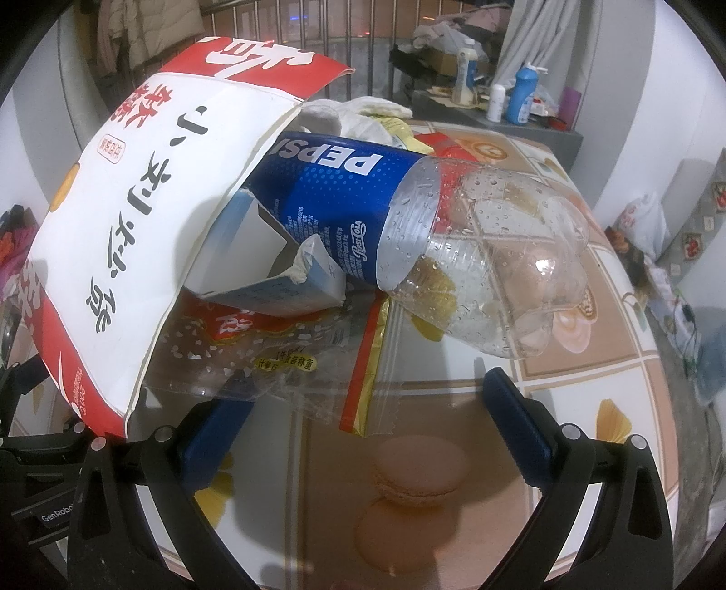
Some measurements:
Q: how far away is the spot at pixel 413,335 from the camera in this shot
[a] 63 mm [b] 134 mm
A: b
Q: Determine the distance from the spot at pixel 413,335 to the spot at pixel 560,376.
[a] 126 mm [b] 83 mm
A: b
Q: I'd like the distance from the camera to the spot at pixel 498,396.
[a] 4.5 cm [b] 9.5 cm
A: b
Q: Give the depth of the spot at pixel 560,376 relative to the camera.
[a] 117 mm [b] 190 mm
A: a
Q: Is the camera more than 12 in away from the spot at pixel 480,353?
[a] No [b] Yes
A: a
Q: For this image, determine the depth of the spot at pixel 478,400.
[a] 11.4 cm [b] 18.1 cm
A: a
